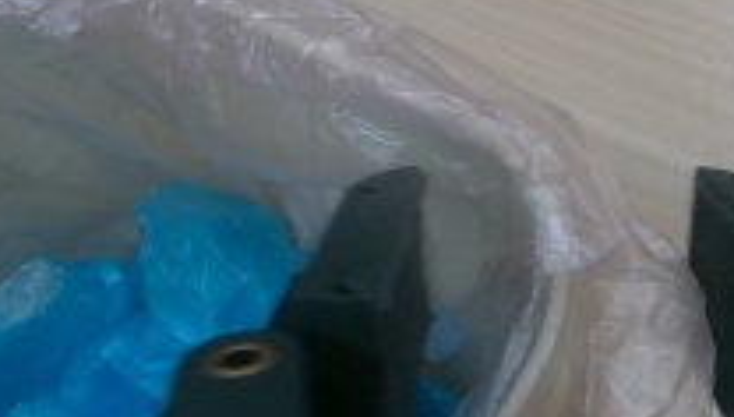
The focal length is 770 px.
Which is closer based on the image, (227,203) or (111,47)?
(111,47)

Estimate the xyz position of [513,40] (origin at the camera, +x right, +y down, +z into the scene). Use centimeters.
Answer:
(6.0, -6.8, 30.4)

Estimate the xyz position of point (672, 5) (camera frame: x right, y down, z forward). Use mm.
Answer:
(123, -82, 293)

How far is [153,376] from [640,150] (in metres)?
0.183

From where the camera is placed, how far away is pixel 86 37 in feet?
0.443

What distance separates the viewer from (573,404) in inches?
3.23

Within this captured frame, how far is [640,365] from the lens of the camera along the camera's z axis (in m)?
0.085

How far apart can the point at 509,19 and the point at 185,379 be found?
0.893 ft

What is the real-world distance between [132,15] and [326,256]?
0.072 meters

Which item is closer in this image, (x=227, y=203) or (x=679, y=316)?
(x=679, y=316)

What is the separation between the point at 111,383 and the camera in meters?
0.154

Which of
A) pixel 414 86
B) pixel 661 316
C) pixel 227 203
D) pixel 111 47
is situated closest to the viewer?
pixel 661 316

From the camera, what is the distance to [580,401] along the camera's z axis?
8.3 centimetres

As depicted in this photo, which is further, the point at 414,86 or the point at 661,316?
the point at 414,86

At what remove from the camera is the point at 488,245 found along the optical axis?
90 millimetres

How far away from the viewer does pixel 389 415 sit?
74 millimetres

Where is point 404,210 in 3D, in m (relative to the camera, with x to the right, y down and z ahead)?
(0.004, 0.000, 0.086)

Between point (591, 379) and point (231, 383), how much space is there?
41 mm

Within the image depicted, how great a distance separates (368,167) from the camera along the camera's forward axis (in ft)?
0.322

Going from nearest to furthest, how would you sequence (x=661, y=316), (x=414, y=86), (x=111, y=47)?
(x=661, y=316) → (x=414, y=86) → (x=111, y=47)

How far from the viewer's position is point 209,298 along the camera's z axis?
0.145 meters

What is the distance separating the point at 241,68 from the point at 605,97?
0.626 ft
